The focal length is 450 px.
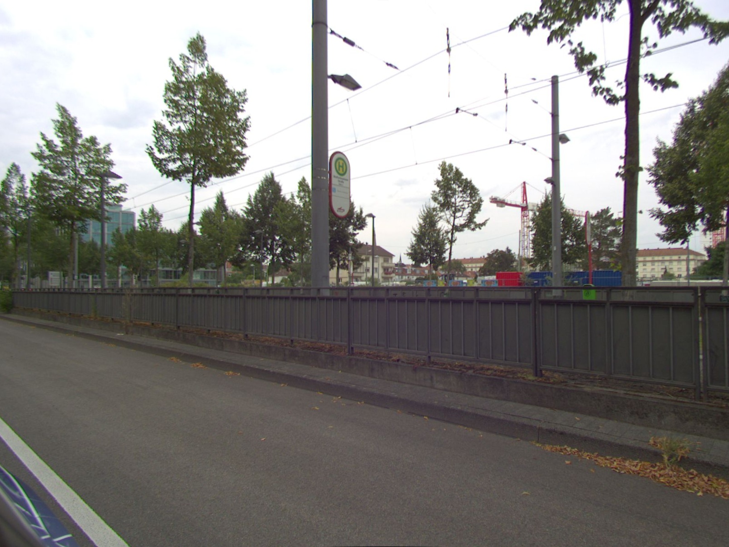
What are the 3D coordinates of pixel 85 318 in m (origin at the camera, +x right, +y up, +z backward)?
(-9.12, -1.43, -15.36)

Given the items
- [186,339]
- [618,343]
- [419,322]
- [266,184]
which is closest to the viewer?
[618,343]

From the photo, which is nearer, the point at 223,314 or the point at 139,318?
the point at 223,314

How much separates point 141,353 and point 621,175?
9682 millimetres

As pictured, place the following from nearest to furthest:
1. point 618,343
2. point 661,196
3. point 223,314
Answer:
point 618,343, point 223,314, point 661,196

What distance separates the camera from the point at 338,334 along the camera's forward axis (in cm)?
685

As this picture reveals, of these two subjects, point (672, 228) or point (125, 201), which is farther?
point (672, 228)

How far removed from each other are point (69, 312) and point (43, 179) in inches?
186

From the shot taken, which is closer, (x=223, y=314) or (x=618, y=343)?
(x=618, y=343)

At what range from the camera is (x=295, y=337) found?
7576 millimetres

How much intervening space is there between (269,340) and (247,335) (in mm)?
537

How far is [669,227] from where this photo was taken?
24658mm

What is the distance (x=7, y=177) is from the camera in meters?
25.1

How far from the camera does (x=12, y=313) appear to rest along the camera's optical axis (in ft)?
73.5

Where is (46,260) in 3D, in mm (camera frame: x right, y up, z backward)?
(-45083, 1796, -66930)

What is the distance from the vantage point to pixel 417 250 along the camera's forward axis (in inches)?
1353

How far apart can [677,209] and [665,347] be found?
2592 cm

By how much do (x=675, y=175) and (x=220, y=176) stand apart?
2363 cm

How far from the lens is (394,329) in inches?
239

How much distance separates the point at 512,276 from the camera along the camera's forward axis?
43094 mm

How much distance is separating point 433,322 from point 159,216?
39.9 meters

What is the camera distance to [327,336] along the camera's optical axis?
23.0 ft

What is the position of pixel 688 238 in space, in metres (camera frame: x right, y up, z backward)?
(17.43, 1.85, -23.62)
